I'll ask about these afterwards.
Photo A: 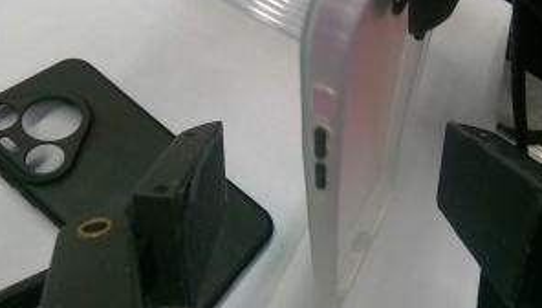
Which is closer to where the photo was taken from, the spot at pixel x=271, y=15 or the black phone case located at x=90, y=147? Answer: black phone case located at x=90, y=147
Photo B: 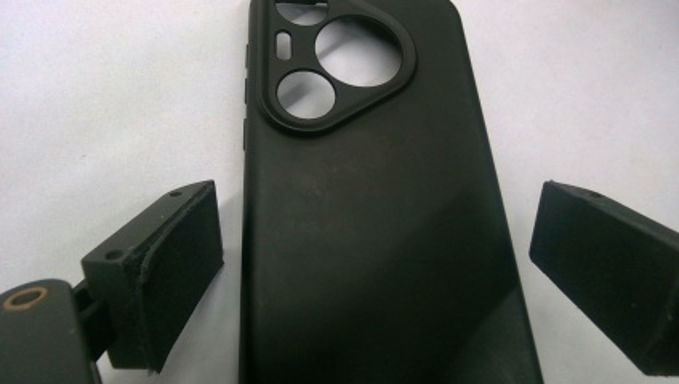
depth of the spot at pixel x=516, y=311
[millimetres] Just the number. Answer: 93
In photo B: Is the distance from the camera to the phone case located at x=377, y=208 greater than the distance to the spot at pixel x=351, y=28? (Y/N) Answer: N.
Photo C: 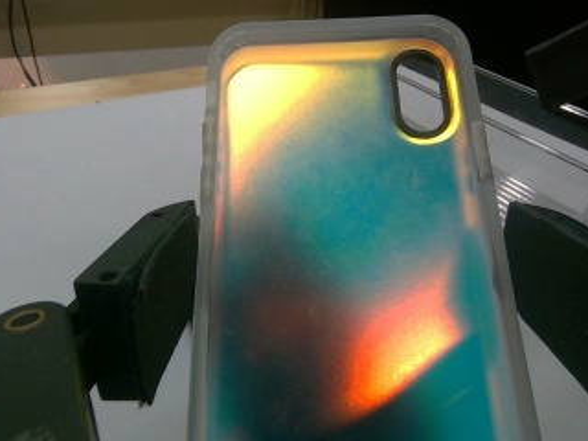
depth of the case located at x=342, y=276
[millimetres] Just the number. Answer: 85
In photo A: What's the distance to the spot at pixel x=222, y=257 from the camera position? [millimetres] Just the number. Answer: 206
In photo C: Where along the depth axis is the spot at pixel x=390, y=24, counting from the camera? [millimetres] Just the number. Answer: 99
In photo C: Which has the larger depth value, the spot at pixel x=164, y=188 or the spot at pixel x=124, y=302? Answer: spot at pixel x=164, y=188
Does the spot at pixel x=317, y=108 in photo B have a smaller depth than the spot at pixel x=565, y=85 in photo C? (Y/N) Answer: Y.
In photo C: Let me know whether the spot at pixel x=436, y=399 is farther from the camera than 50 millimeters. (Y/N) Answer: Y.
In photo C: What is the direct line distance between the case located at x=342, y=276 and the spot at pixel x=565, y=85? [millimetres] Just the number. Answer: 132
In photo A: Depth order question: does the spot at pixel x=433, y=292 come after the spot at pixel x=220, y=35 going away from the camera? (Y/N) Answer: N.
